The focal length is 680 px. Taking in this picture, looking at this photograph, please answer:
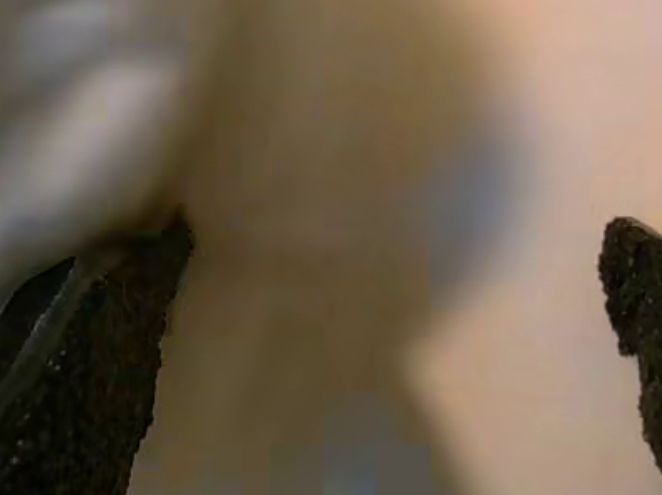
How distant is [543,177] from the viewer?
120 millimetres

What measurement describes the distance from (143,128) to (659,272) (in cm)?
6.8

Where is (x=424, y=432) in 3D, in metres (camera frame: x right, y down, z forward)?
(0.014, 0.029, 0.109)

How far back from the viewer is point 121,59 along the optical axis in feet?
0.244

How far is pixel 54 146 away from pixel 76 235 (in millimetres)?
10

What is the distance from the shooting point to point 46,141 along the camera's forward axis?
0.240 ft

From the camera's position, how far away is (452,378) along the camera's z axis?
0.359 feet

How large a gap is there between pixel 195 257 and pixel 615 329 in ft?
0.221

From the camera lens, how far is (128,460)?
85mm

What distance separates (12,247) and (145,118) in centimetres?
2.0

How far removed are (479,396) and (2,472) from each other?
72mm

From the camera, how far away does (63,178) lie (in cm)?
7.2

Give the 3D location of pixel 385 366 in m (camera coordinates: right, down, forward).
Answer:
(0.008, 0.019, 0.110)

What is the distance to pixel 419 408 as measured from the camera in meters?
0.110

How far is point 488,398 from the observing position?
0.110m

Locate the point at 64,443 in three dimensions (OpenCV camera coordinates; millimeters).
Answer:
(-26, 19, 68)

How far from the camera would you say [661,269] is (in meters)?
0.090

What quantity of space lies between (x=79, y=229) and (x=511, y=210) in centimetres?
6.5
